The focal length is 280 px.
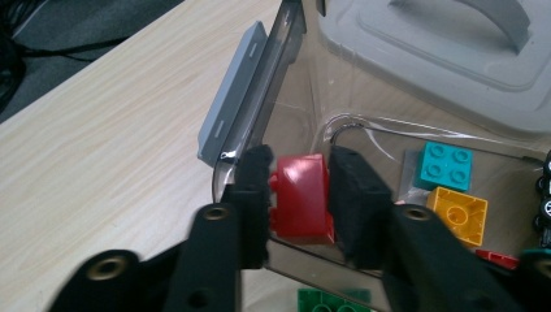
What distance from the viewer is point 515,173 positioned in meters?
0.218

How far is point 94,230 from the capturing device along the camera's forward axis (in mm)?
260

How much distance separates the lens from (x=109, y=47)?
1292 millimetres

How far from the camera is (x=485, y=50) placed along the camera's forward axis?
0.253 m

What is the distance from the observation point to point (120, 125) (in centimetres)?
30.2

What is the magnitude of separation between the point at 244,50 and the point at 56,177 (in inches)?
10.24

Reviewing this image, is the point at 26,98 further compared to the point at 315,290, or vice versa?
the point at 26,98

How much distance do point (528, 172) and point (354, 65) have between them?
0.168m

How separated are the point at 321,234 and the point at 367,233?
20 millimetres

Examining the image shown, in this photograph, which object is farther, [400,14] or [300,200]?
[400,14]

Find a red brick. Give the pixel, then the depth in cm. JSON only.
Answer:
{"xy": [299, 198], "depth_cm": 9.8}

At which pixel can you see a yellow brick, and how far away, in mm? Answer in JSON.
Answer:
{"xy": [458, 215], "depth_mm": 194}

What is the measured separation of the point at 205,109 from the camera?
29.1 cm

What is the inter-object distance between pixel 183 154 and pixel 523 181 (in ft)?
0.941

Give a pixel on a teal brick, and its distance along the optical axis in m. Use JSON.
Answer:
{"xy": [446, 164], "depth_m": 0.207}

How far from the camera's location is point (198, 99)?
29.8 cm

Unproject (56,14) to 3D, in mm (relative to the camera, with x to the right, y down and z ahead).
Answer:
(-1137, -734, 1455)

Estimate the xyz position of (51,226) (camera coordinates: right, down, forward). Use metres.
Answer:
(-0.215, 0.068, 0.269)

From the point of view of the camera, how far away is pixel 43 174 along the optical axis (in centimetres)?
29.4

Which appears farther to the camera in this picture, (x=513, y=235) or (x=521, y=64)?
(x=521, y=64)
